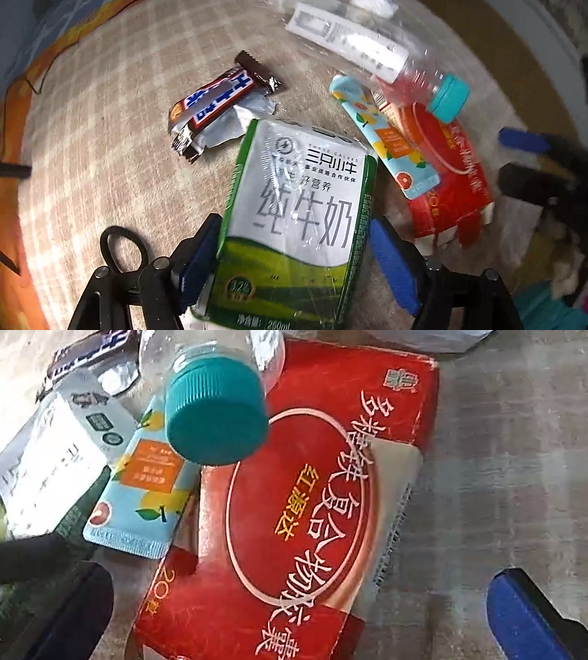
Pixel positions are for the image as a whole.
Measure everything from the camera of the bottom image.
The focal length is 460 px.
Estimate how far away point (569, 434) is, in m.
0.151
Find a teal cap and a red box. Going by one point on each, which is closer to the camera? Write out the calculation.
Teal cap: at (215, 408), depth ~ 13.0 cm
Red box: at (293, 512), depth ~ 15.3 cm
Depths: 13.0 < 15.3
Closer to the camera: teal cap
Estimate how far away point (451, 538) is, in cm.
15.0
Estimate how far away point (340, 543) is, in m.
0.142
